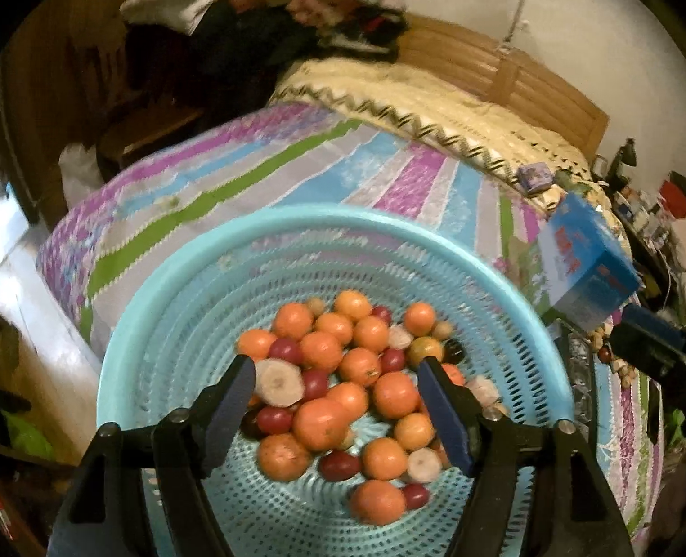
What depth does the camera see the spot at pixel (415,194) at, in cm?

51.7

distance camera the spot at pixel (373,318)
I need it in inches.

10.9

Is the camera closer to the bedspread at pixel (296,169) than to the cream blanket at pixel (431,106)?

yes

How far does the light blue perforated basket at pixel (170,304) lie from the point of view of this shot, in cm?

17.0

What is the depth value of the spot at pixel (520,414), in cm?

19.4

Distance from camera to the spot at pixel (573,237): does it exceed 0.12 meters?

yes

